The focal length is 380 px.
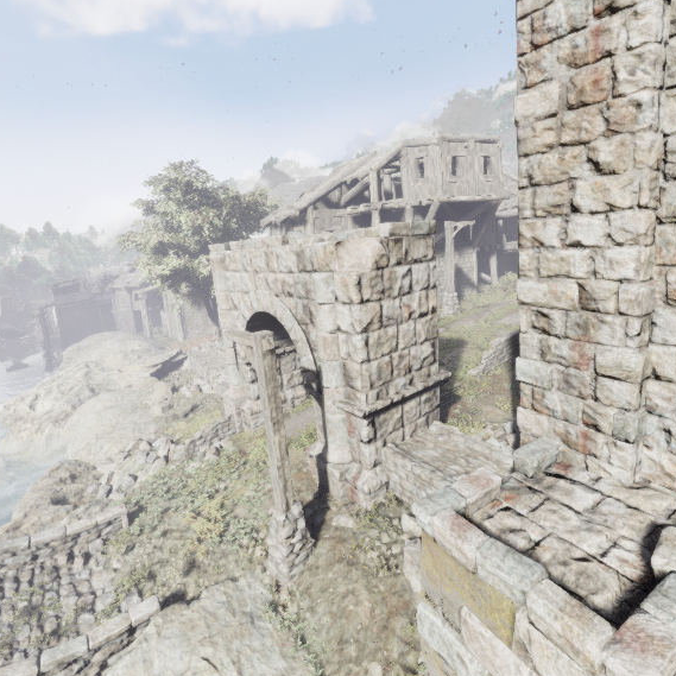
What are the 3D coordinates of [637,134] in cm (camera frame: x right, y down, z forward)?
(284, -194, 363)

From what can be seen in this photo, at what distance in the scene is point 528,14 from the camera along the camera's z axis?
412 cm

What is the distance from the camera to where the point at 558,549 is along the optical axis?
373 centimetres

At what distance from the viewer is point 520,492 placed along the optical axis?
14.9ft

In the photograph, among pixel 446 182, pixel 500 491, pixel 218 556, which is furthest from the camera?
pixel 446 182

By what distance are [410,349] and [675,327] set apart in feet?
16.9

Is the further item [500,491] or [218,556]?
[218,556]

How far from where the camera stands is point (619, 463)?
177 inches

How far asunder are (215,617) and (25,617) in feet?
14.1

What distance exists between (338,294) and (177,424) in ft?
33.8

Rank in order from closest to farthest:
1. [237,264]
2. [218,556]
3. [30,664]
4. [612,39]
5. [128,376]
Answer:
[612,39] → [30,664] → [218,556] → [237,264] → [128,376]

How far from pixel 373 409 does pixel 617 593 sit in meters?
5.08

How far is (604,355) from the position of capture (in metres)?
4.31

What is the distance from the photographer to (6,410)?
18.7 meters

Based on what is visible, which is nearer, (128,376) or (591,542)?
(591,542)

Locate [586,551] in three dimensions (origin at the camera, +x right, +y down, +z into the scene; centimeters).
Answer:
(232, 200, 368)

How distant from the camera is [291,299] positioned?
9435 millimetres

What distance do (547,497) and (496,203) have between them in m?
19.9

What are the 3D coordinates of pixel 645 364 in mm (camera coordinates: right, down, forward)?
(3269, 270, 4138)

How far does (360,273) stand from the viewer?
7.53 m

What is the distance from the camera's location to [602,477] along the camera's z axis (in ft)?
15.4

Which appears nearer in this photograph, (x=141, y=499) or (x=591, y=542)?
(x=591, y=542)

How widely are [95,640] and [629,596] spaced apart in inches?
327
